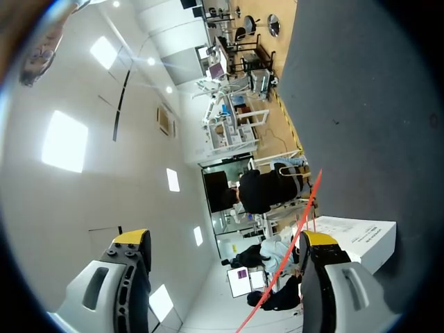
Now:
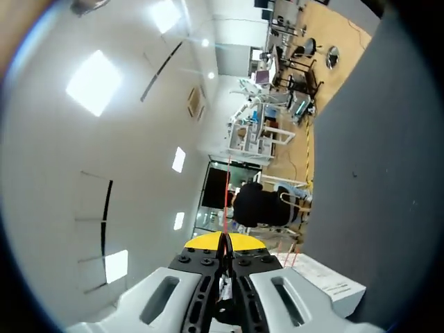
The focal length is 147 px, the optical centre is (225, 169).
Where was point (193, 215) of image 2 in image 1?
[209, 224]
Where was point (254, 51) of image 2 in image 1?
[199, 50]
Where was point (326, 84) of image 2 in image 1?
[278, 52]
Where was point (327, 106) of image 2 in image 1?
[284, 71]
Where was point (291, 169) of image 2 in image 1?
[279, 143]
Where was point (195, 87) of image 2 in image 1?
[159, 107]
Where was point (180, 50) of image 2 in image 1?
[131, 79]
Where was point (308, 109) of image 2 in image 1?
[271, 82]
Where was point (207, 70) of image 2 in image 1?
[164, 86]
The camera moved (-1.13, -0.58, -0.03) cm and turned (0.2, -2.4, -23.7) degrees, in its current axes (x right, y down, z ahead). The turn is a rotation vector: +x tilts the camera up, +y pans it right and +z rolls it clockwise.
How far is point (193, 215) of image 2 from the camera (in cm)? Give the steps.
Same point in image 1: (209, 224)
Lens distortion: small
Corrected for the turn = (209, 224) rotated by (-0.2, 2.4, 23.7) degrees = (194, 214)
Shift in x = 194 - 193 = 1 px, too small to triangulate
Depth by eye ≈ 564.6 cm
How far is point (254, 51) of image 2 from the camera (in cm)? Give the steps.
Same point in image 1: (199, 50)
Lens distortion: too large to triangulate
Depth by eye ≈ 378.3 cm
